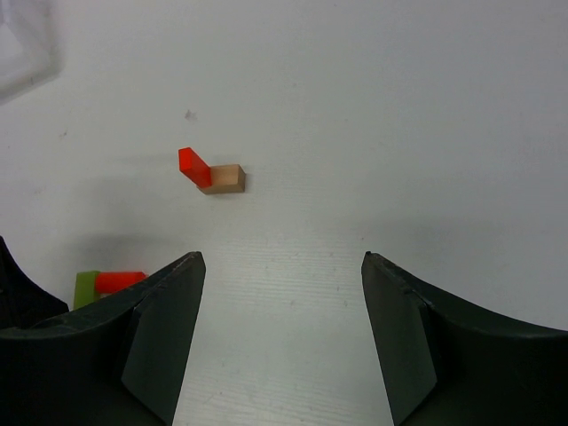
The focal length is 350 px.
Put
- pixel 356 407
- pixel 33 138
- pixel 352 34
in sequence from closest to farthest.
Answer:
1. pixel 356 407
2. pixel 352 34
3. pixel 33 138

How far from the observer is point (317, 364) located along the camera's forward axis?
1.094ft

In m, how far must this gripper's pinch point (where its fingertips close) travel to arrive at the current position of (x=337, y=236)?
0.225

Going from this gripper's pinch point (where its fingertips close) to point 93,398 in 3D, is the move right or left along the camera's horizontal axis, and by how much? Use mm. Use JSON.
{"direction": "left", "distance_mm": 37}

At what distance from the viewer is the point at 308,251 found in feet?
1.207

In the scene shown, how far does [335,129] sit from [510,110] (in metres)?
0.185

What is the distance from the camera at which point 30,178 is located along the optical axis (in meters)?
0.480

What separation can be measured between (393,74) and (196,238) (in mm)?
299

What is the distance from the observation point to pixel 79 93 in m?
0.511

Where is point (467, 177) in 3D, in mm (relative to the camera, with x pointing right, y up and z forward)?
(191, 34, 356)

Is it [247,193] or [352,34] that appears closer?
[247,193]

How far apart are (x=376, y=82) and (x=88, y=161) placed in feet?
1.268

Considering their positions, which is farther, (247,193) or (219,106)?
(219,106)

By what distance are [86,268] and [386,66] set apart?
434 mm

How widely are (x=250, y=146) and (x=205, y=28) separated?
21.0cm

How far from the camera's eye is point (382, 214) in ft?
1.191

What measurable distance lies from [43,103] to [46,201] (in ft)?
0.544

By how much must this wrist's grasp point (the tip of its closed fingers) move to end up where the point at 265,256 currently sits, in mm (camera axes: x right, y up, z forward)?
(-16, -28, 227)

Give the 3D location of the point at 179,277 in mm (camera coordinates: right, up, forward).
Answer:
(-34, -22, 118)

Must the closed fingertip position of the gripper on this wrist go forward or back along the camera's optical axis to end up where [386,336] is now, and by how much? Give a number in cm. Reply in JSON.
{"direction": "back", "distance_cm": 3.4}

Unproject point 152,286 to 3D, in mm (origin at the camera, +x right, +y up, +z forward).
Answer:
(-38, -22, 103)

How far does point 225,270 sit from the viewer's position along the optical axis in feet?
1.250

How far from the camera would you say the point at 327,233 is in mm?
369

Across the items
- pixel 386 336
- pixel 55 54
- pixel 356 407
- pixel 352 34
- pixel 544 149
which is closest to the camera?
pixel 386 336

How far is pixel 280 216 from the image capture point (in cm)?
38.6

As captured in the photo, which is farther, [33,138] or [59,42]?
[59,42]

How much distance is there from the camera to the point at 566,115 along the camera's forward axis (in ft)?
1.158
